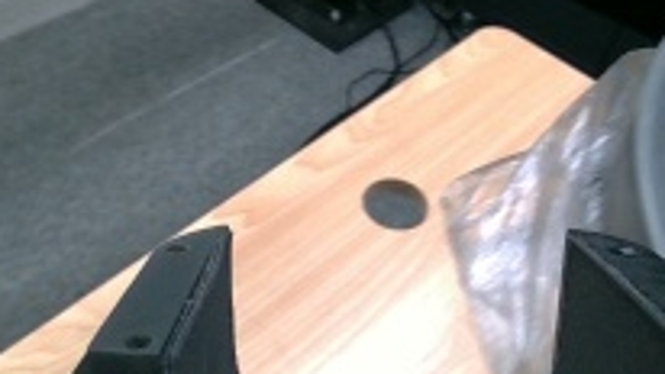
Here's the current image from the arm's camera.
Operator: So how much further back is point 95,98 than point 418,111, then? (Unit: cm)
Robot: 93
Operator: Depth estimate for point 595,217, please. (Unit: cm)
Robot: 18
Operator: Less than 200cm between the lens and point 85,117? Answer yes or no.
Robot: Yes.
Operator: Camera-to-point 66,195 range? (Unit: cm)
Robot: 134
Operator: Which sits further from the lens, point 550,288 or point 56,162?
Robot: point 56,162
